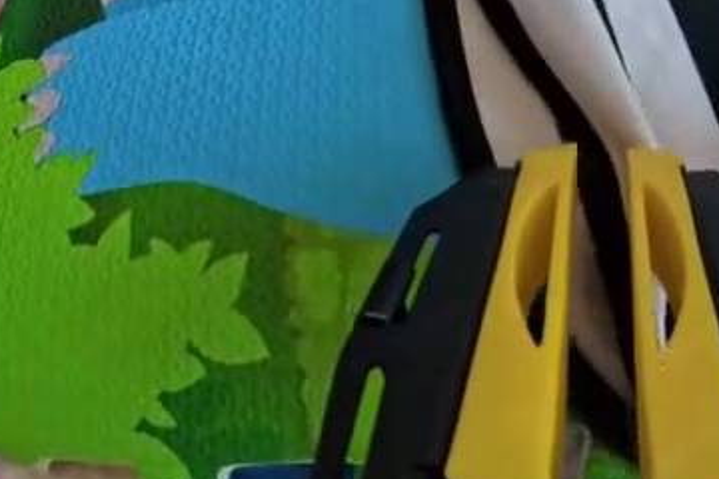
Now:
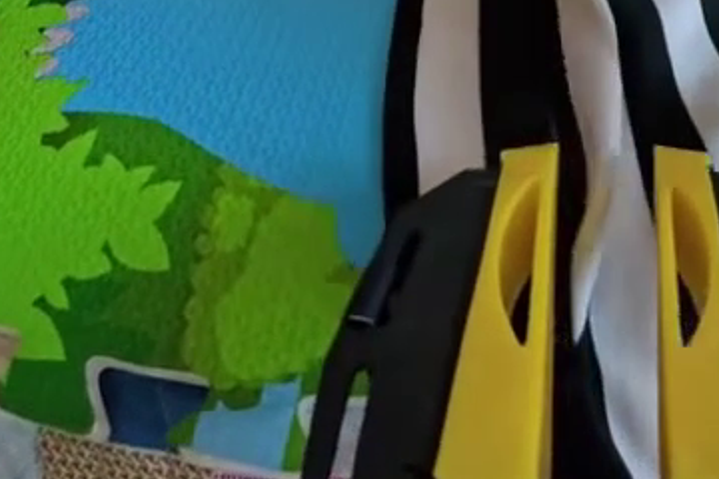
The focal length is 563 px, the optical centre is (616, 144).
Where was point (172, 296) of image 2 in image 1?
[284, 384]
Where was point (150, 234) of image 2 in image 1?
[235, 321]
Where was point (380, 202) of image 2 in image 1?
hidden
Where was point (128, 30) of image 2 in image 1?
[123, 72]
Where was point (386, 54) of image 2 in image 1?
[426, 37]
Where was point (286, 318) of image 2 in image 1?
hidden
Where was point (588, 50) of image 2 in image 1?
out of view
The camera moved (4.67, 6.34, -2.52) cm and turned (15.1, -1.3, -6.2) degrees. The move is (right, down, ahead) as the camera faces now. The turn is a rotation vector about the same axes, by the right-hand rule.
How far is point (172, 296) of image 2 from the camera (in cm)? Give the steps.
In image 1: (284, 384)
Lens distortion: too large to triangulate
Depth by eye ≈ 19.1 cm
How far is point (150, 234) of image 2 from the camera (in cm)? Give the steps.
In image 1: (235, 321)
Lens distortion: too large to triangulate
Depth by eye ≈ 20.2 cm
